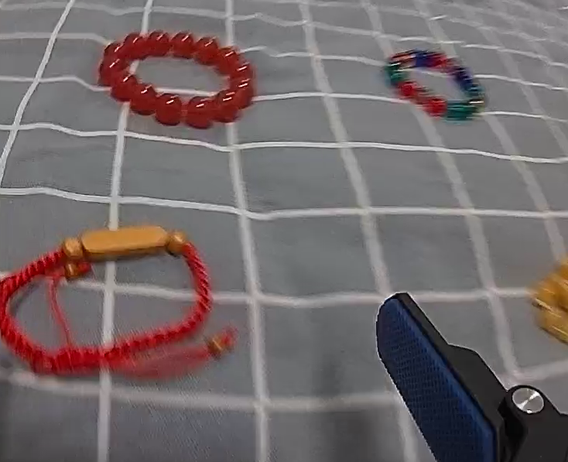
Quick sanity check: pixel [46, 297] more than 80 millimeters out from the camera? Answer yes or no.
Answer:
yes
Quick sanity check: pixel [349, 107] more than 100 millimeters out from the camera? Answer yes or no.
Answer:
yes
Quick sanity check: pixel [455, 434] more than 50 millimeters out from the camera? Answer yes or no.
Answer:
yes
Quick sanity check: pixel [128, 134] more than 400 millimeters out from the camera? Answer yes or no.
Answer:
no
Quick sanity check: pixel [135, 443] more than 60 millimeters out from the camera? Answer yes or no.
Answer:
yes
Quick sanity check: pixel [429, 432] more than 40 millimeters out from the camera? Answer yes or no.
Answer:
yes
